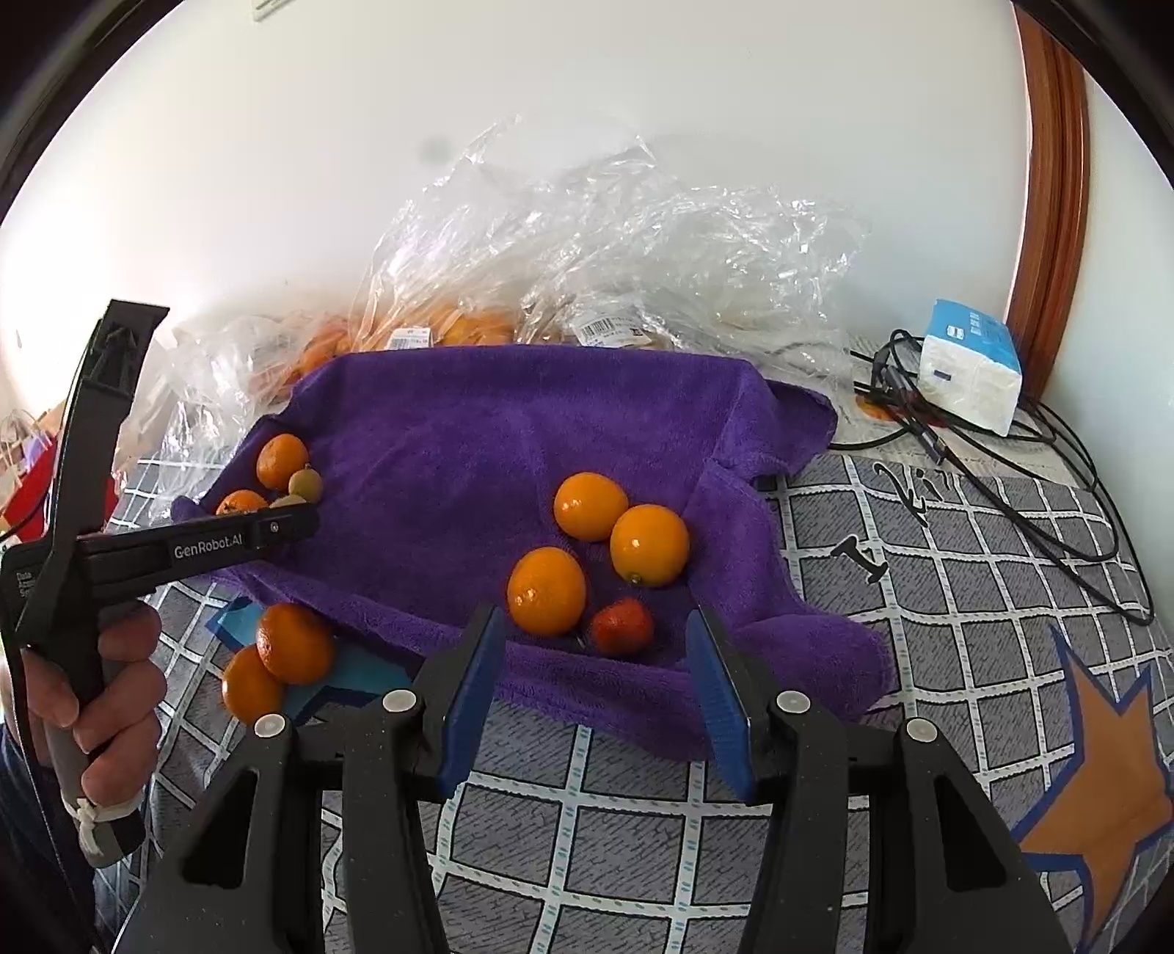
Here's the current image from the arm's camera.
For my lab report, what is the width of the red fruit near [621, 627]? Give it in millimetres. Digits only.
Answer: 23
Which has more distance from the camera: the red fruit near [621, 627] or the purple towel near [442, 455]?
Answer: purple towel
